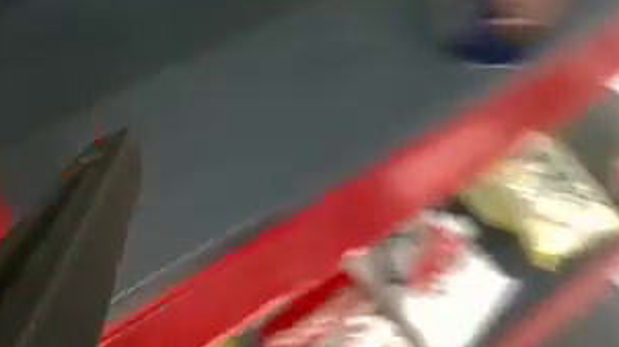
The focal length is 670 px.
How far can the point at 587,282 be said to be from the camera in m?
0.793

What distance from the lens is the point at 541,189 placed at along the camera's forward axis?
2.772 ft

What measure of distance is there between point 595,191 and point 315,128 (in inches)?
23.79

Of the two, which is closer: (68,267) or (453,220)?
(68,267)

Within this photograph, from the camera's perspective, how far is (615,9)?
16.38 inches

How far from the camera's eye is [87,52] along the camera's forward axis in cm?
45.4

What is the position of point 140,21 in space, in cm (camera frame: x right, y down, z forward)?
(-11.3, -10.4, 47.3)

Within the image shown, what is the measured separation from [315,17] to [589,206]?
21.09 inches

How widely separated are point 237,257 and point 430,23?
21.5 cm

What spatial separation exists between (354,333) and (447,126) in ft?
1.263

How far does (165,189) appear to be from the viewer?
1.177 feet

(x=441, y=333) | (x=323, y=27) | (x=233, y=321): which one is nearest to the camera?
(x=233, y=321)

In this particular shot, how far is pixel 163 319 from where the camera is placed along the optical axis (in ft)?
1.011

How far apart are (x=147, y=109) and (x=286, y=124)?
0.284 ft

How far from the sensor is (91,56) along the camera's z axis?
0.450 metres

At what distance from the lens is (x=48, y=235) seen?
0.102m

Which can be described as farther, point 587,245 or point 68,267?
point 587,245

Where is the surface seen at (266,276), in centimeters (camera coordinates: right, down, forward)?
(-2.0, 5.1, 33.1)

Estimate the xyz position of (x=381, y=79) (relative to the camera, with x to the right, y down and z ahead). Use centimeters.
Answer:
(4.5, -5.6, 40.4)

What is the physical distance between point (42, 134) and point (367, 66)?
0.195 meters

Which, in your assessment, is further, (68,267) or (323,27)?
(323,27)

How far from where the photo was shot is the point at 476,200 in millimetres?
849

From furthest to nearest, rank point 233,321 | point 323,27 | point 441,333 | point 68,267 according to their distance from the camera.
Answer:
1. point 441,333
2. point 323,27
3. point 233,321
4. point 68,267
